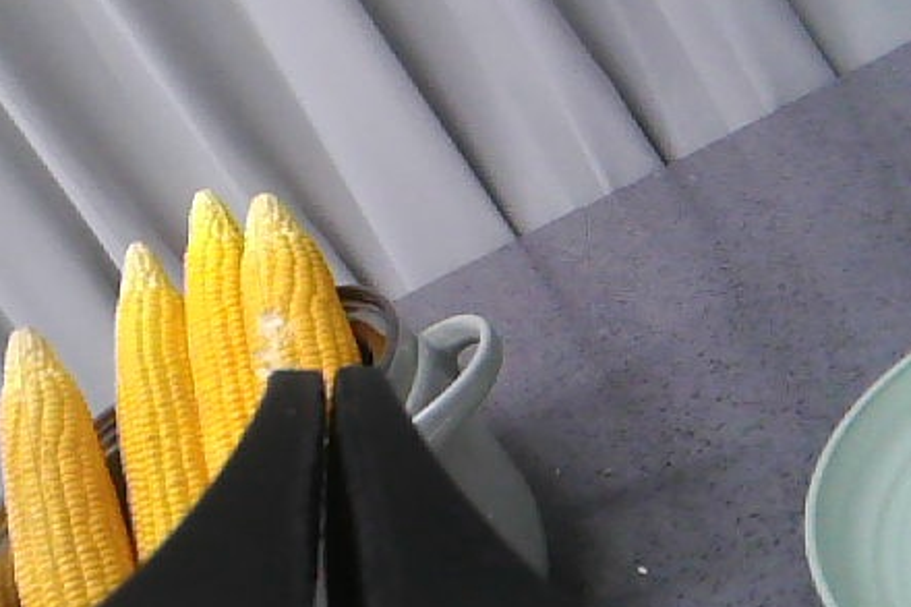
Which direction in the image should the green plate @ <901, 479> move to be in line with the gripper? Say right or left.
Left

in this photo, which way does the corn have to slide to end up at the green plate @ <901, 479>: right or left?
Right

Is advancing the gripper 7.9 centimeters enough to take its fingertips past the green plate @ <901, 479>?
No

